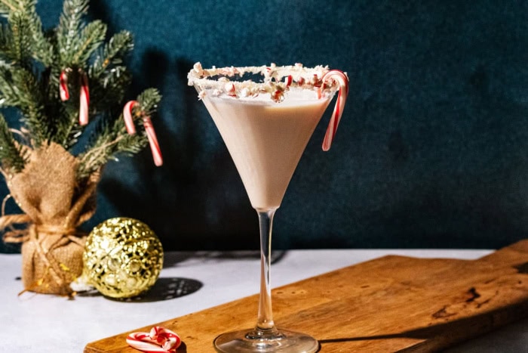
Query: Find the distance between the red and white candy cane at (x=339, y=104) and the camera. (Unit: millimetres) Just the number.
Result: 821
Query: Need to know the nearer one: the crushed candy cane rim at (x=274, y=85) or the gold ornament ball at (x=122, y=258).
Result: crushed candy cane rim
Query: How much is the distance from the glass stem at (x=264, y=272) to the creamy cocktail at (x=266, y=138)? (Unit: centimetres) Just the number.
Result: 10.2
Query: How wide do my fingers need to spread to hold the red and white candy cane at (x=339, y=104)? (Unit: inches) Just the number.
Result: 0.7
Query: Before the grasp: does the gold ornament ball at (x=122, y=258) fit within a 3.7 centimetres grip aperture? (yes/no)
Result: No
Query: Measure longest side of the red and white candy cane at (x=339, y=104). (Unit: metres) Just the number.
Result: 0.055
